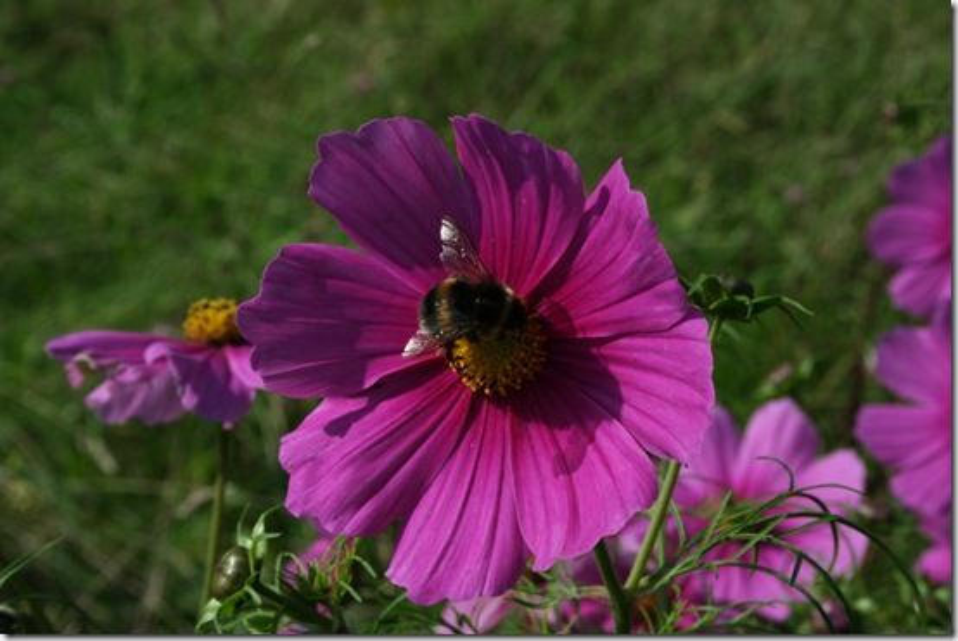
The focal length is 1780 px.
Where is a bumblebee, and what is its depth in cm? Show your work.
Location: (464, 301)
Opposite edges: (447, 349), (474, 249)
Apparent size = sqrt((474 - 447)^2 + (349 - 249)^2) = 104 px
Physical size ≈ 1.6 cm
Distance = focal length * physical size / apparent size = 1780 * 1.6 / 104 = 27.4 cm
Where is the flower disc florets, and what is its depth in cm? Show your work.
Location: (500, 360)
Opposite edges: (453, 370), (543, 348)
Apparent size = sqrt((543 - 453)^2 + (370 - 348)^2) = 93 px
Physical size ≈ 1.5 cm
Distance = focal length * physical size / apparent size = 1780 * 1.5 / 93 = 28.7 cm
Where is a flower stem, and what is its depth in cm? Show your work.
Location: (217, 514)
Opposite edges: (201, 607), (225, 429)
Apparent size = sqrt((225 - 201)^2 + (607 - 429)^2) = 180 px
Physical size ≈ 3.2 cm
Distance = focal length * physical size / apparent size = 1780 * 3.2 / 180 = 31.6 cm
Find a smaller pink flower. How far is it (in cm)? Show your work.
Location: (758, 484)
Opposite edges: (761, 614), (780, 399)
Apparent size = sqrt((780 - 761)^2 + (614 - 399)^2) = 216 px
Physical size ≈ 4.6 cm
Distance = focal length * physical size / apparent size = 1780 * 4.6 / 216 = 37.9 cm
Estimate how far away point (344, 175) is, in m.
0.272
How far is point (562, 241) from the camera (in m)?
0.277
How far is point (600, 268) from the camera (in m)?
0.272
